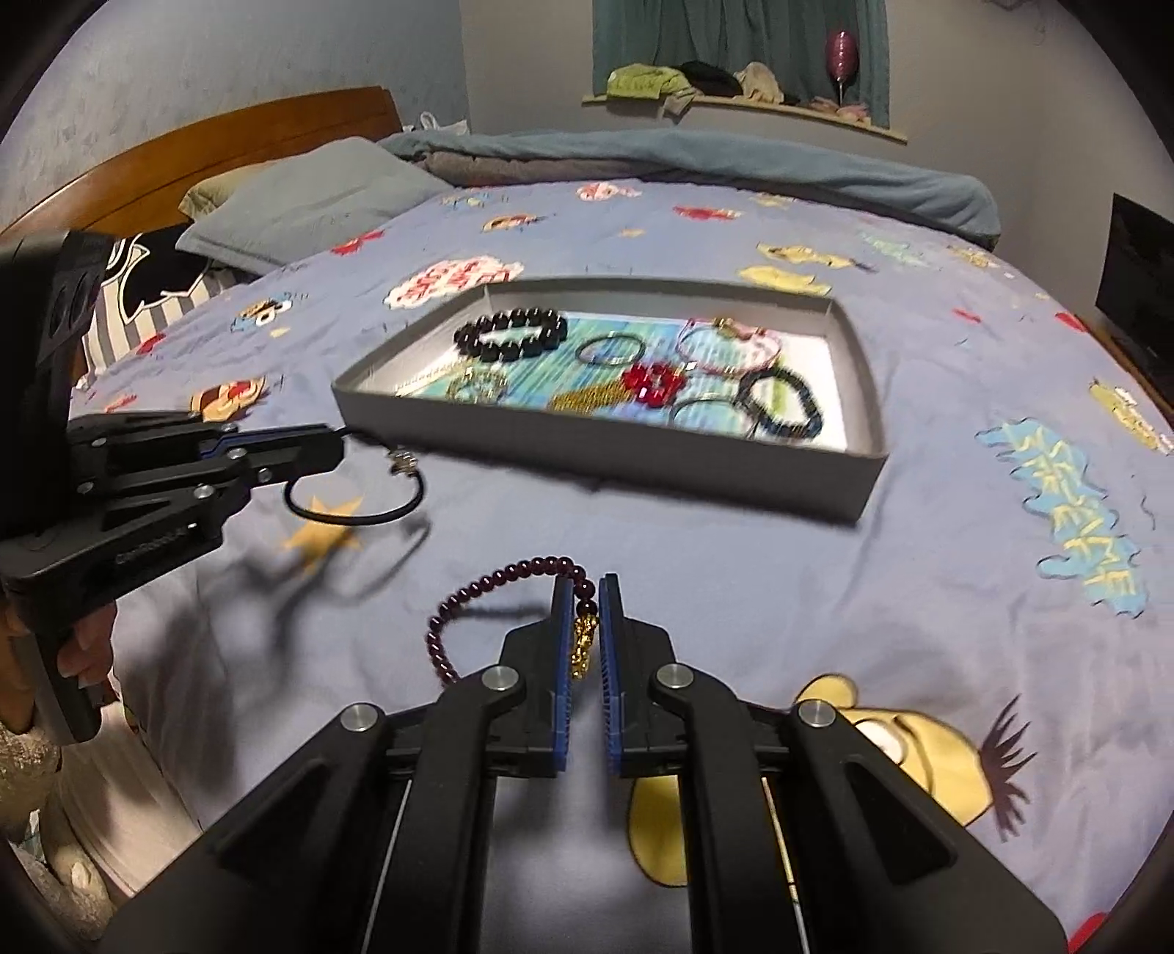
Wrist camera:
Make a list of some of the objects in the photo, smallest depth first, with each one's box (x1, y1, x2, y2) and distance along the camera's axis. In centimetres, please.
gray shallow box: [333, 277, 887, 522]; 15.8 cm
red flower bracelet: [621, 362, 687, 409]; 25.8 cm
pink bracelet: [675, 318, 781, 377]; 28.8 cm
black bead bracelet: [453, 308, 568, 363]; 32.4 cm
blue pillow: [175, 137, 451, 274]; 72.0 cm

